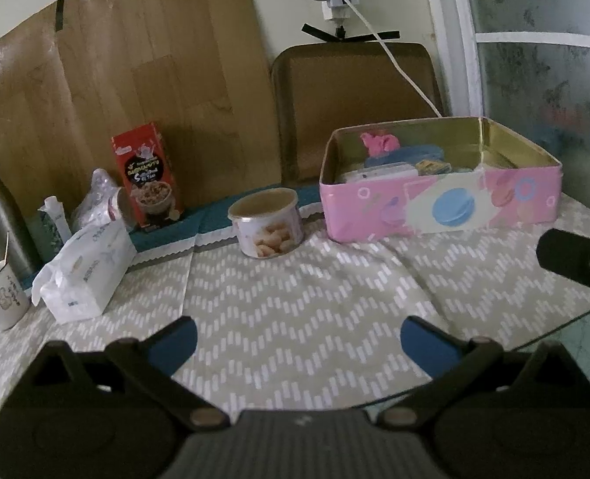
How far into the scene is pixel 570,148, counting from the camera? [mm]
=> About 401mm.
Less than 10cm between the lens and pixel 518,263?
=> No
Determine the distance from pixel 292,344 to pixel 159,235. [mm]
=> Estimated: 349mm.
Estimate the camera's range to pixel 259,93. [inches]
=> Pixel 259,93 sits about 22.4in away.
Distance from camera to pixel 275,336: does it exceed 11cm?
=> Yes
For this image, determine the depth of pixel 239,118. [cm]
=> Estimated at 58.4cm.
